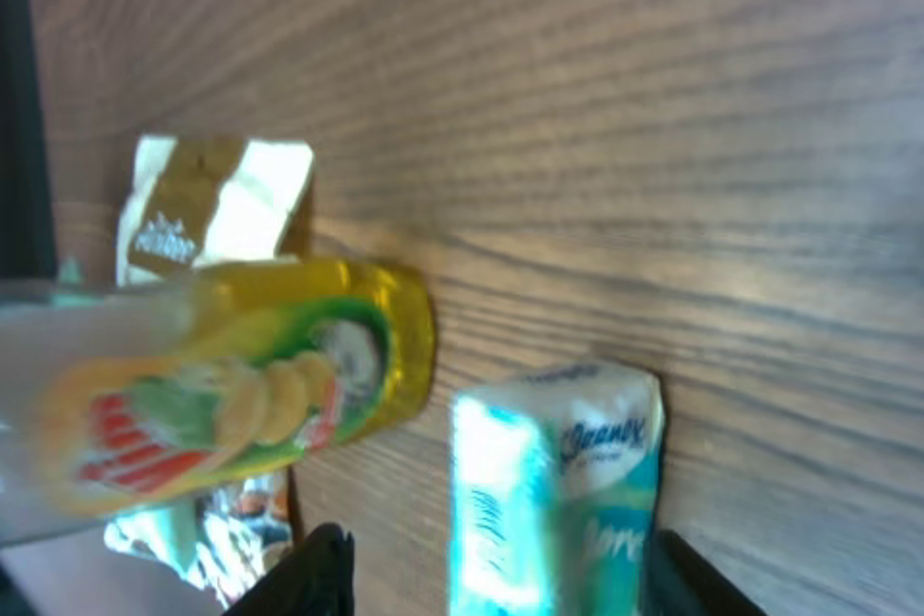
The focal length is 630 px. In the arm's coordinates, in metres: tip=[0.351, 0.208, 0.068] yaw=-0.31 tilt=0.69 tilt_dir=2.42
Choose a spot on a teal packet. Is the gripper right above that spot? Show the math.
Teal packet: pixel (555, 430)
Where the gripper would land: (702, 428)
Gap right in the image ≈ -0.013 m
Gap up in the image ≈ 0.009 m
Image right, in the arm's axes = (cos(yaw), sin(yaw)) = (cos(-0.31), sin(-0.31)) = (0.952, -0.305)
Image up, in the arm's axes = (-sin(yaw), cos(yaw)) = (0.305, 0.952)
Move = gap right * image right + gap up * image up = -0.013 * (0.952, -0.305) + 0.009 * (0.305, 0.952) = (-0.010, 0.013) m
Target = tip + move = (0.351, 0.208) + (-0.010, 0.013) = (0.341, 0.221) m
Distance to move = sqrt((-0.010)^2 + 0.013^2) = 0.016 m
Lined up (within 0.02 m)? 0.016 < 0.02, so yes
